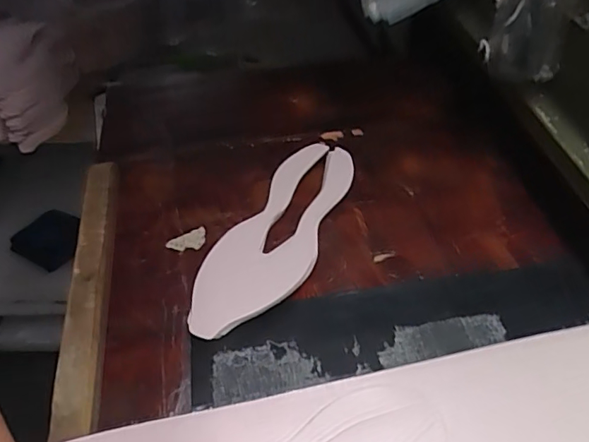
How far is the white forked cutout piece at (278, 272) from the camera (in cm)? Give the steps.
Opposite edges: (349, 153), (199, 338)
Actual size ≈ 25.3 cm
Size in pixels = √((349 − 199)² + (338 − 153)²) = 238 px
Focal length ≈ 510 px
Depth = focal length × actual size / size in pixels = 510 × 25.3 / 238 = 54.2 cm
